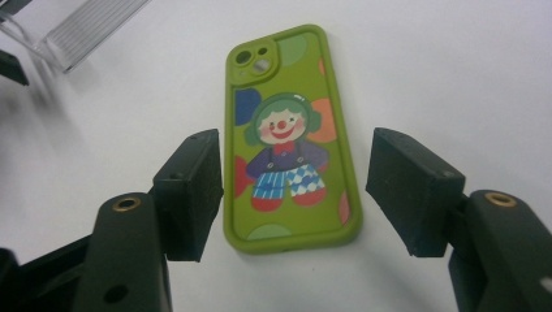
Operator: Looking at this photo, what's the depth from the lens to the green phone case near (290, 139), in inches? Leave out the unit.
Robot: 7
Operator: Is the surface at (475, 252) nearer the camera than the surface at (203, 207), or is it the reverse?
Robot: surface at (475, 252)
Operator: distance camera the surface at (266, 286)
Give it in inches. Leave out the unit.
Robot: 6
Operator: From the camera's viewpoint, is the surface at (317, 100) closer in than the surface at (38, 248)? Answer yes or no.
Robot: yes
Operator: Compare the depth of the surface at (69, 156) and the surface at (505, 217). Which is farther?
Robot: surface at (69, 156)
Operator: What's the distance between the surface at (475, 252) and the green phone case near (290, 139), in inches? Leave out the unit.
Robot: 5
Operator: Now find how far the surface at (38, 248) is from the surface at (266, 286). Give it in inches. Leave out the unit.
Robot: 7
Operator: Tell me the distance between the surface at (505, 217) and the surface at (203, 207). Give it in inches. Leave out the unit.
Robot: 3
